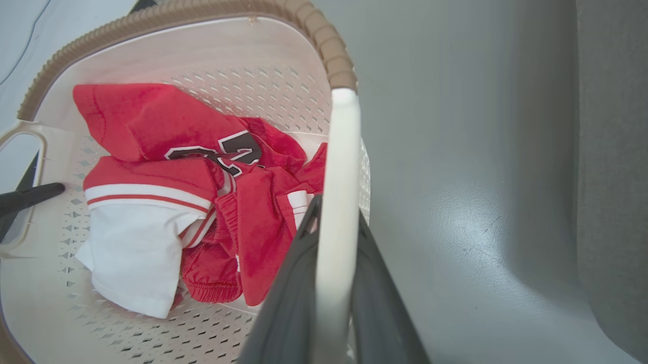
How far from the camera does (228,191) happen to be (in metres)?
0.234

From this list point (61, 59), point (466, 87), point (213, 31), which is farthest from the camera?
point (466, 87)

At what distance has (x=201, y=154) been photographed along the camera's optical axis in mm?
230

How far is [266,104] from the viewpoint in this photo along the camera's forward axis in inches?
8.49

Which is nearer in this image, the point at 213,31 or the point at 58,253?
the point at 213,31

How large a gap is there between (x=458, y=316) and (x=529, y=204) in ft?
0.406

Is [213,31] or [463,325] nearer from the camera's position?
[213,31]

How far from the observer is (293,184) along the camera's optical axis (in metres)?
0.228

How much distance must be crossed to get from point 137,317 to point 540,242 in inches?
14.49

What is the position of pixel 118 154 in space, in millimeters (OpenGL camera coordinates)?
(-185, 24, -217)

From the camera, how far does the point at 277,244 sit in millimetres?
216

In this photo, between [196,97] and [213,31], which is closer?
[213,31]

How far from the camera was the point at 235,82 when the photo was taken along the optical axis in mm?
188

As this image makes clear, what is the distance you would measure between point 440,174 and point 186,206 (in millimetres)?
239

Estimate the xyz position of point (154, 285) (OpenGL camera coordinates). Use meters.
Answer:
(-0.152, -0.093, -0.216)

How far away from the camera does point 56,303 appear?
0.662ft

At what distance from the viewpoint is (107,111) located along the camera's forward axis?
213 mm

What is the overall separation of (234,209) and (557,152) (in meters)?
0.297

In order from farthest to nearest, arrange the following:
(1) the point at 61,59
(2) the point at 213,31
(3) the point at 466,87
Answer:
(3) the point at 466,87, (1) the point at 61,59, (2) the point at 213,31

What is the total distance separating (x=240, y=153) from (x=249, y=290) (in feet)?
0.416

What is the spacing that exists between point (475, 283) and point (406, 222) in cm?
8.2

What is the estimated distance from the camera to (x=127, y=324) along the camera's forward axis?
0.670 ft

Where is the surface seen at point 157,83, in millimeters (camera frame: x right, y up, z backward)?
(-139, 82, -203)
